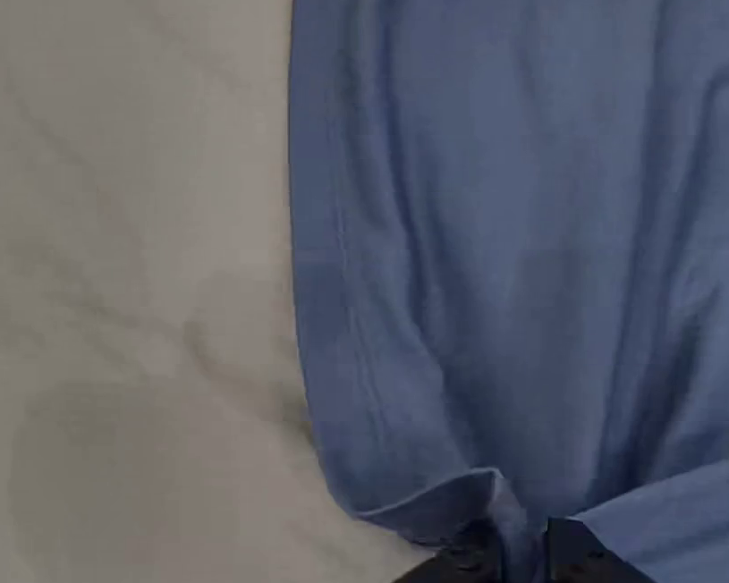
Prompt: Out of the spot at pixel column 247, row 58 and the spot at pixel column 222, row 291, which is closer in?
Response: The spot at pixel column 222, row 291, by the look of it.

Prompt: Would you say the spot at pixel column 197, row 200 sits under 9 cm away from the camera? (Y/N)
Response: N

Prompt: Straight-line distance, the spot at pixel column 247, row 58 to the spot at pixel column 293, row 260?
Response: Around 11.0 cm.

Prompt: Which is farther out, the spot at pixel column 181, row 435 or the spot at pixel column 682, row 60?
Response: The spot at pixel column 682, row 60 is further away.

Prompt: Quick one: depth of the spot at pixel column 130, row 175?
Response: 20.8 cm, roughly.

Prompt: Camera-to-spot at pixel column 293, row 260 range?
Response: Around 18.9 cm.

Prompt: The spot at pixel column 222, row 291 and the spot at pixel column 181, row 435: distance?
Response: Roughly 5.4 cm in a straight line.

